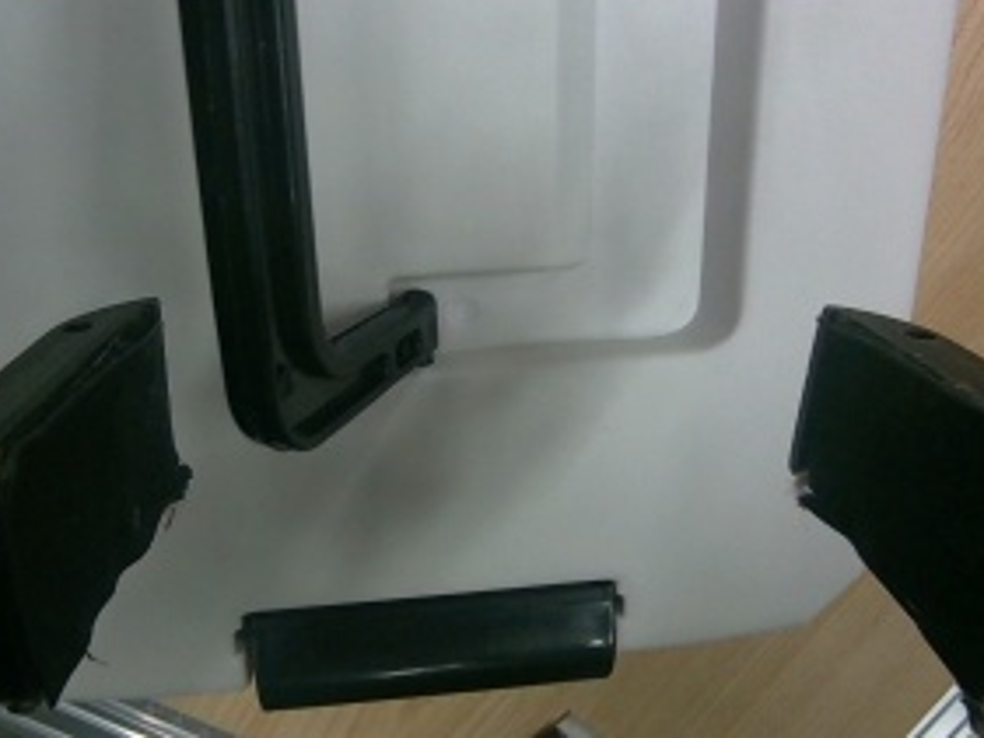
**I'm about to grab the black latch. How wide is it, in meters?**
0.018

**Which is further off, the black handle or the lid?**
lid

**Length of the black latch, in meters?**
0.071

